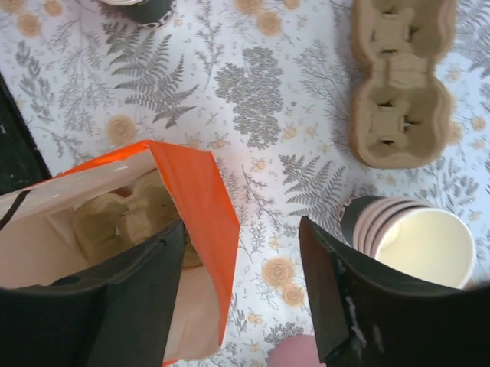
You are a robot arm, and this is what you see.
How much do the fingers need to go left or right to get in line with the brown pulp cup carrier @ column 402, row 106 (mm)? Answer in a sentence.
The horizontal offset in the image from the tool tip to the brown pulp cup carrier @ column 402, row 106 is 193 millimetres to the right.

Please report the distance between the lens and the brown pulp cup carrier @ column 402, row 106. Use mm. Answer in a sentence.
The range from the camera to the brown pulp cup carrier @ column 402, row 106 is 366 millimetres.

